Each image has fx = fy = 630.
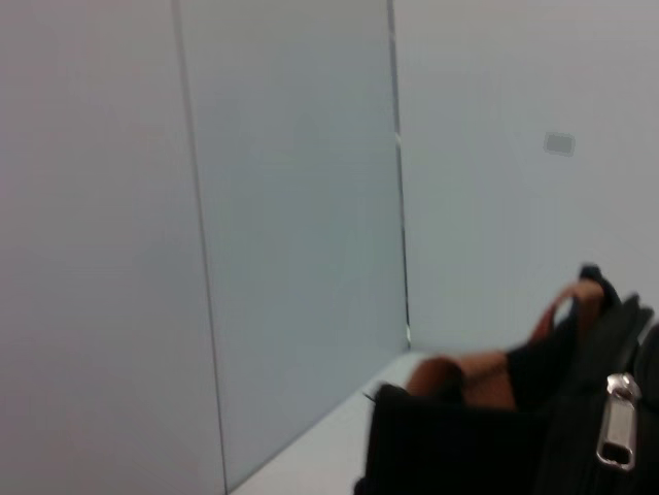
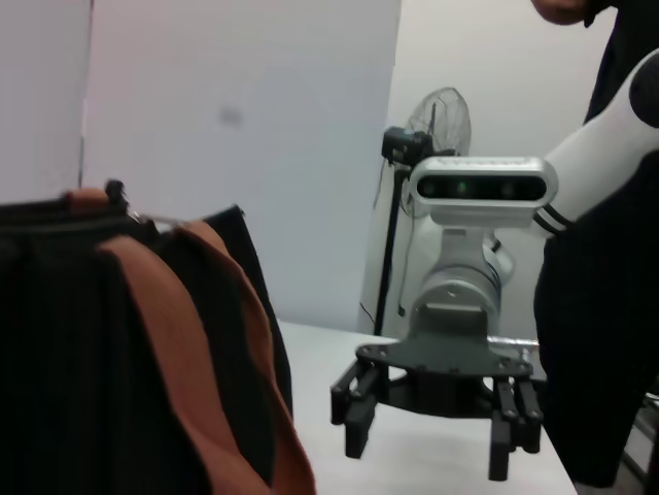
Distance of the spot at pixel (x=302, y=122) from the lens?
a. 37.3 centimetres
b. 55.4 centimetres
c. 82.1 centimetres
c
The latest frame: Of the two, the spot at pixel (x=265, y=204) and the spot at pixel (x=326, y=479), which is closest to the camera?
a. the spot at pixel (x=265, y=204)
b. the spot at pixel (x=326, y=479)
b
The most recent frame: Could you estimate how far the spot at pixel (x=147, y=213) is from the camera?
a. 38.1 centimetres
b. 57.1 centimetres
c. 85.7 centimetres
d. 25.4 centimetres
c
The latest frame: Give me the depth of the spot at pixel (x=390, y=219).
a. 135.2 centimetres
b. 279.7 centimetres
b
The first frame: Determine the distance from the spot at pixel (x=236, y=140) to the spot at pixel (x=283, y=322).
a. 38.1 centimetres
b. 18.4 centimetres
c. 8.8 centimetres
b
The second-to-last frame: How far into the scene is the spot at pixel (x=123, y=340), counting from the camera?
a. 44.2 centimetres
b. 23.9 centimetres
a
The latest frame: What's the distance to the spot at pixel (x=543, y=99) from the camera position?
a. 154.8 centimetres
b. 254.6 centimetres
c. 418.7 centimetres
b
